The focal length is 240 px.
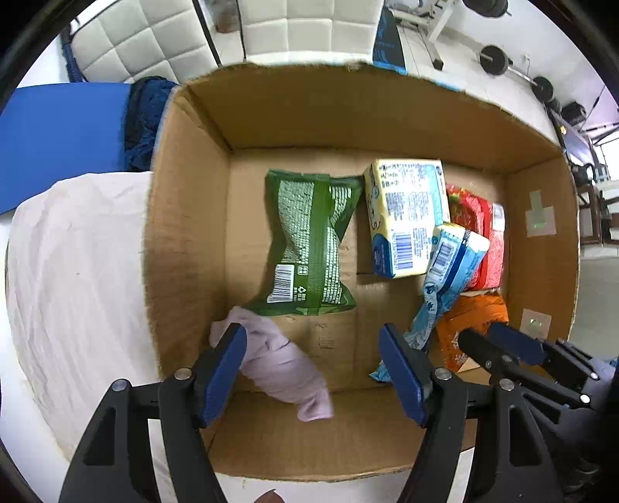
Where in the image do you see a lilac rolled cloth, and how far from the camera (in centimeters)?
(279, 368), 16.1 centimeters

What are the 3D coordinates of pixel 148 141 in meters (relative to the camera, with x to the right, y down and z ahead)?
(-0.407, -0.304, 0.433)

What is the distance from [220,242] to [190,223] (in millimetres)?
51

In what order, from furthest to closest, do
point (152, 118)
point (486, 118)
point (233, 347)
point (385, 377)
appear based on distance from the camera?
point (152, 118)
point (385, 377)
point (486, 118)
point (233, 347)

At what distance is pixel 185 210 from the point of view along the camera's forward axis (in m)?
0.132

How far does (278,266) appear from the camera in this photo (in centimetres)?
16.5

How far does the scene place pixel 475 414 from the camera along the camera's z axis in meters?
0.064

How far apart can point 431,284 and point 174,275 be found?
176 mm

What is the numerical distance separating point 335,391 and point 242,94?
255 mm

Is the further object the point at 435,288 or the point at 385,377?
the point at 385,377

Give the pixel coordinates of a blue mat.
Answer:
[58, 136]

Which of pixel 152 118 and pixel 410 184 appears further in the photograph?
pixel 152 118

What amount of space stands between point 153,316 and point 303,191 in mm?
131

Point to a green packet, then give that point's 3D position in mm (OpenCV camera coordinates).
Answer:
(310, 244), at (-1, -12, 156)

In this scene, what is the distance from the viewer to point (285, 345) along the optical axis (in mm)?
174

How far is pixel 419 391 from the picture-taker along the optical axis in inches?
2.61

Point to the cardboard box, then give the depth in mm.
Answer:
[186,248], 135 mm

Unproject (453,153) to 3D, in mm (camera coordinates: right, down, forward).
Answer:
(138, -106, 182)

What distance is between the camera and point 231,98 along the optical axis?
0.120 m

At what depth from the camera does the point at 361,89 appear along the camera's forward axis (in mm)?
115

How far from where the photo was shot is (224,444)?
0.125 meters
